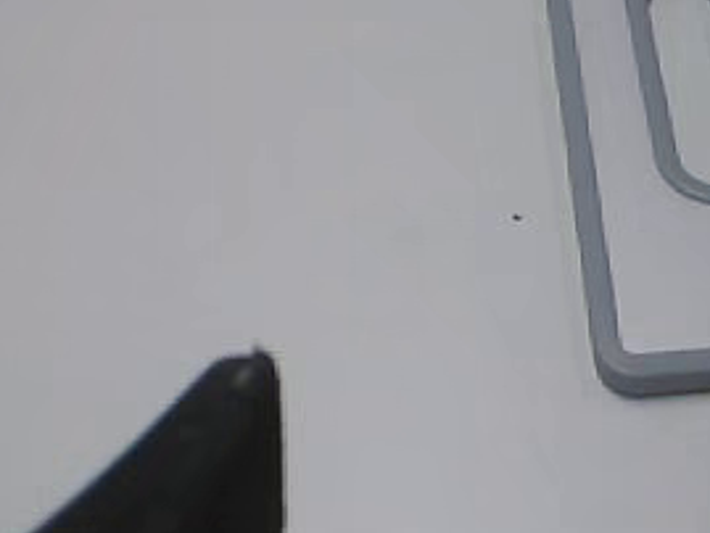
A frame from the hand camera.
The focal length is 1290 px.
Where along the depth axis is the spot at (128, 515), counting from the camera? 9.2cm or so.
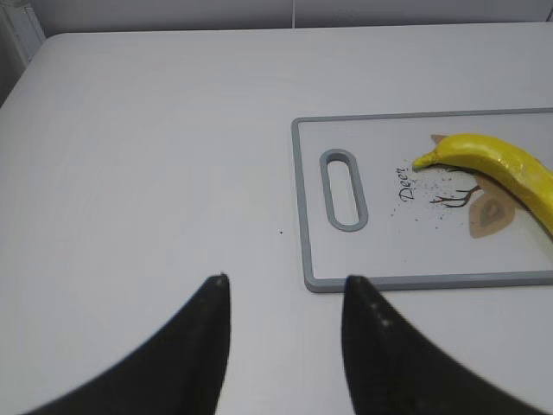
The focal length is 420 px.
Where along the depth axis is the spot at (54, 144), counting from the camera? 49.9cm or so.
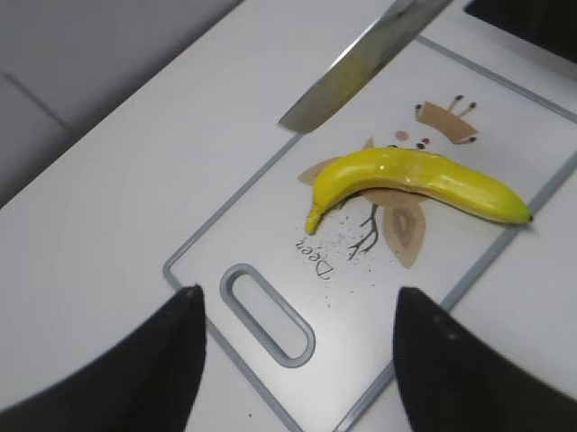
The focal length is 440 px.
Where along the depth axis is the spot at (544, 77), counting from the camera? 41.8cm or so.
